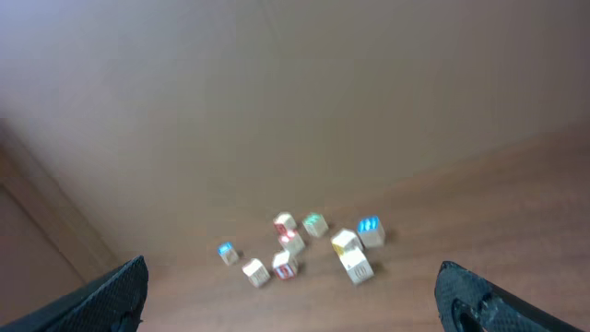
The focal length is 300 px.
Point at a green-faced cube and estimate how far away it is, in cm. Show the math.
Position in the image: (314, 222)
Endpoints: (307, 216), (323, 233)
Span in the image = sqrt((323 - 307)^2 + (233 - 216)^2) = 23 px
Real span: about 4.3 cm
Distance from the camera = focal length * real span / span in the image = 300 * 4.3 / 23 = 56.1 cm
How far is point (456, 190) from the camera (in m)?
0.48
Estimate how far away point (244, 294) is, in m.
0.51
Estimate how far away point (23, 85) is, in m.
0.77
